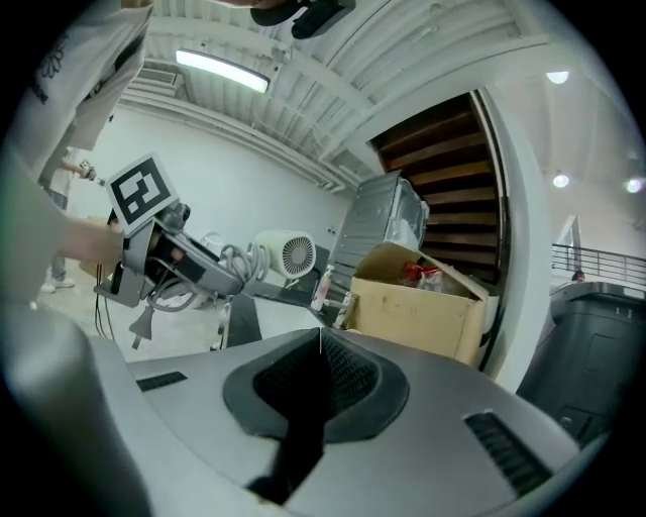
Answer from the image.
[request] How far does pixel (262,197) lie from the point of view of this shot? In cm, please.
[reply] 229.1 cm
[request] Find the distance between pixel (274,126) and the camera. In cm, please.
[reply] 187.7 cm
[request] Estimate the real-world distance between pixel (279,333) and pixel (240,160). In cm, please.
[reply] 265.9 cm
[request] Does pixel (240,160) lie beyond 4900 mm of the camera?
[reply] no
